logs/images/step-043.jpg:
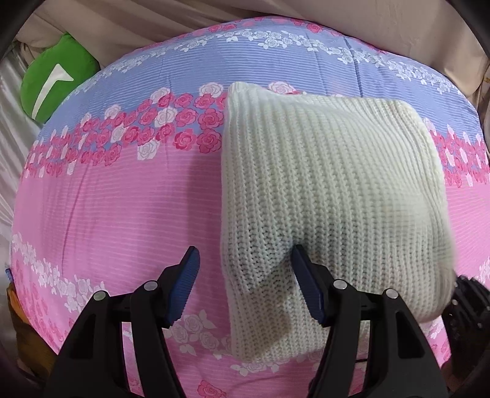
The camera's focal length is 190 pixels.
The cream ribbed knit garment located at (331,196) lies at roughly 11 centimetres from the camera.
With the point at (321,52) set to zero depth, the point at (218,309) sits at -8 centimetres.
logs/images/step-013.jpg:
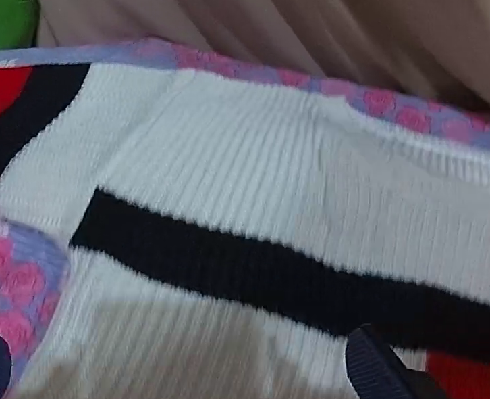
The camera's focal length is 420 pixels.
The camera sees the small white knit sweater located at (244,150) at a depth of 29 centimetres.
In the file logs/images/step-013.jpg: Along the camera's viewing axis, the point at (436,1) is 30 centimetres out.
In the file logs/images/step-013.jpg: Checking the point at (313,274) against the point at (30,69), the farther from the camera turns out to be the point at (30,69).
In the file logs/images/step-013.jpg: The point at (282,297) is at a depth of 23 centimetres.
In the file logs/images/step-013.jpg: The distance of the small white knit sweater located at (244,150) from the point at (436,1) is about 22 centimetres.
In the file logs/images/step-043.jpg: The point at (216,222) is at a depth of 19 centimetres.
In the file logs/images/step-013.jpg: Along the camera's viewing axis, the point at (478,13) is 29 centimetres out.
